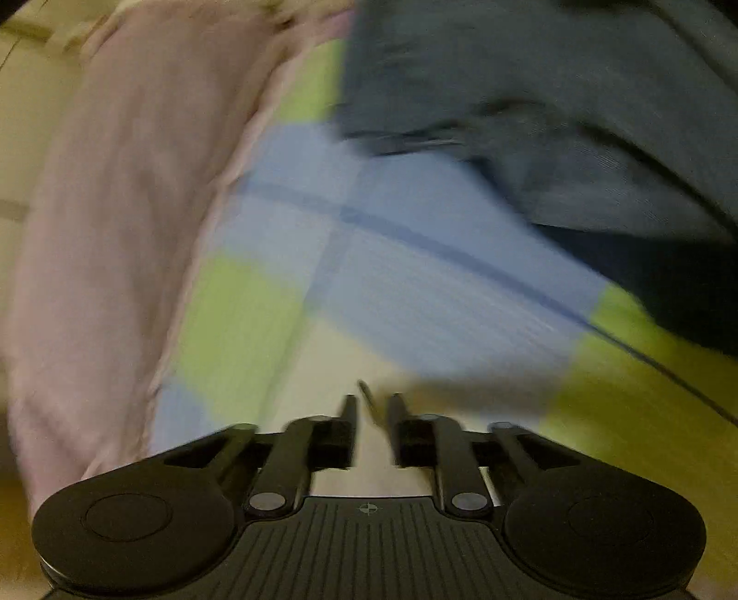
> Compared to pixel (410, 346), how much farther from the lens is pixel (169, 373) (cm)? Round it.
16 cm.
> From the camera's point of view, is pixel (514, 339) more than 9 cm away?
Yep.
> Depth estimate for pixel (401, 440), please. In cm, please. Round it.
9 cm.
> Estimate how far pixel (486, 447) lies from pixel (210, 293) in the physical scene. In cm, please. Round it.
30 cm.
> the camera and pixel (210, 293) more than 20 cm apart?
Yep.
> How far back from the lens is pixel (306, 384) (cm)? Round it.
23 cm.
